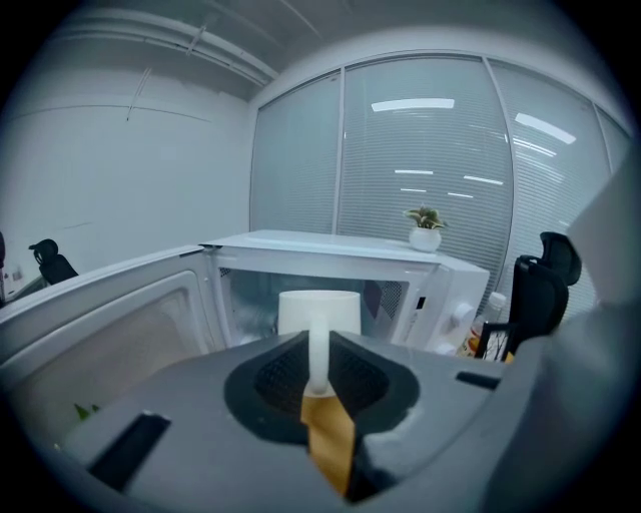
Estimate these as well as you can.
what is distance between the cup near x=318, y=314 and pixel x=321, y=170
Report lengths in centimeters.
118.9 centimetres
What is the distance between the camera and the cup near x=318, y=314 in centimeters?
12.5 centimetres
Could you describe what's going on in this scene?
A gripper on a robot or hand-held device is positioned at a white mug, in front of an open white microwave with a small potted plant on top. Behind it are glass partitions with blinds, white walls and black office chairs.
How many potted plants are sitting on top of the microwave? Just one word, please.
One
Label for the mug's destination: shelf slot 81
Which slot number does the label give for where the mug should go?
Shelf slot 81
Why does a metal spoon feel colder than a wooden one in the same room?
Metal conducts heat away from your hand faster than wood does.
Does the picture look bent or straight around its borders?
It looks bent, with a wide fisheye curve and dark corners.
